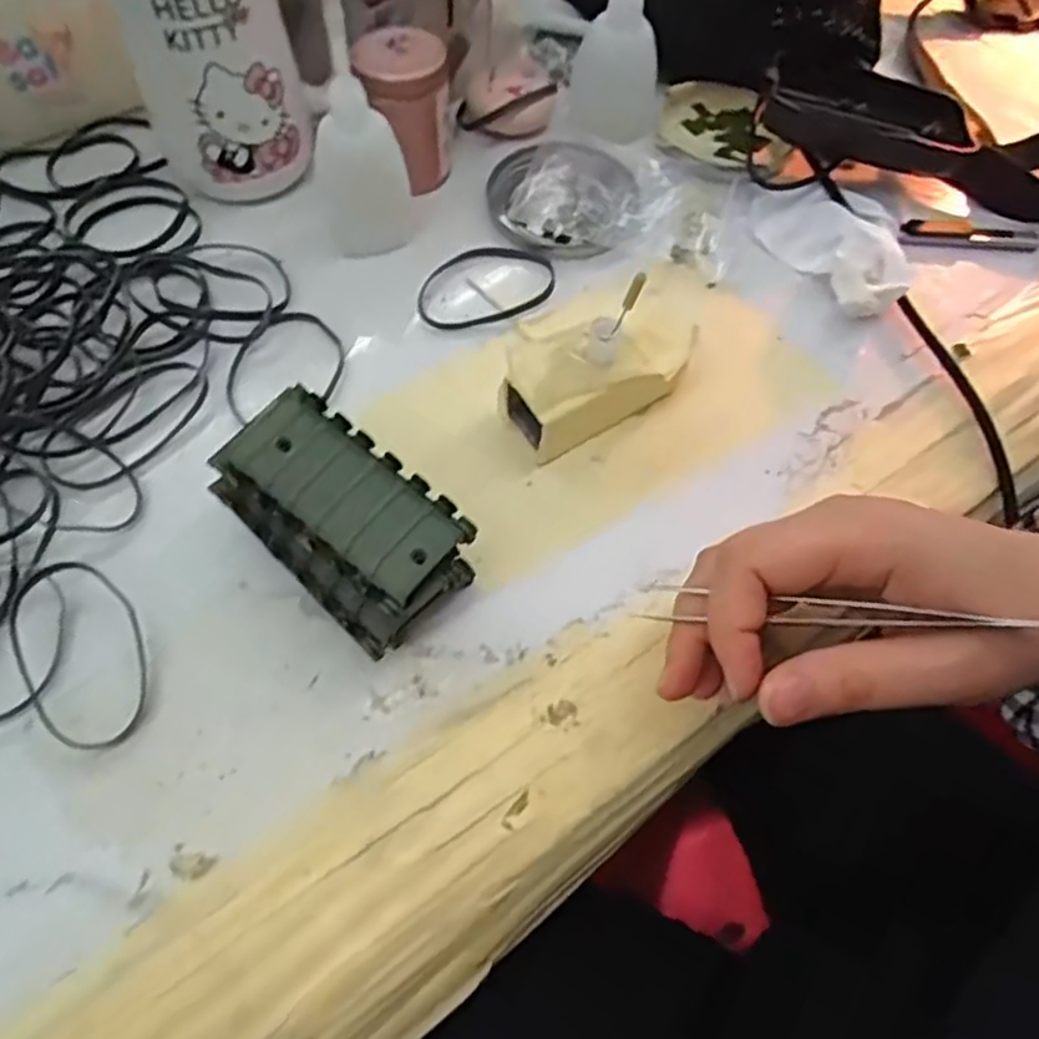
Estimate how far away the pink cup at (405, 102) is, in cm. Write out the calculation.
Endpoints: (365, 34), (440, 186)
True size: about 8.7 cm
Size in the image = sqrt((440 - 365)^2 + (186 - 34)^2) = 169 px
Focal length: about 760 px
Distance = focal length * true size / size in the image = 760 * 8.7 / 169 = 39.1 cm
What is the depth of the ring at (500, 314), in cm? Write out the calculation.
Endpoints: (416, 302), (555, 270)
True size: about 7.1 cm
Size in the image = sqrt((555 - 416)^2 + (302 - 270)^2) = 143 px
Distance = focal length * true size / size in the image = 760 * 7.1 / 143 = 37.7 cm
